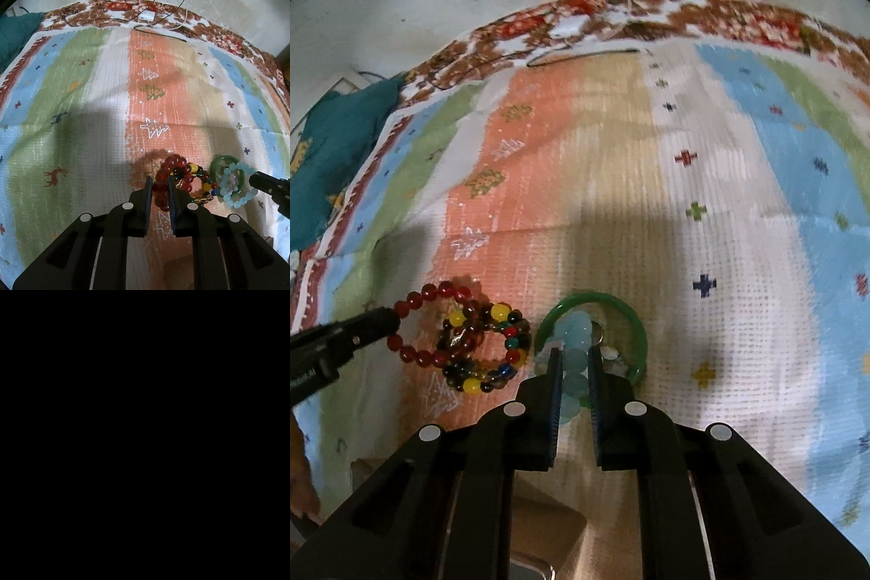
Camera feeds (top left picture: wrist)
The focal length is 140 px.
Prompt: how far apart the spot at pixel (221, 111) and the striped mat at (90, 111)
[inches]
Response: 9.8

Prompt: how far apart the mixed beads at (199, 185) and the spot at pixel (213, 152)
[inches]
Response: 2.5

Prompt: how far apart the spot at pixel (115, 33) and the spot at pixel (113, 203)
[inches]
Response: 17.4

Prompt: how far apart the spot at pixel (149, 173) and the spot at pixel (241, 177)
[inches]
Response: 6.6

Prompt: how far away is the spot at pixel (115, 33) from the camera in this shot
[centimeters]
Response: 31.0

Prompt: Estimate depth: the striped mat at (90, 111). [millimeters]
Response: 184

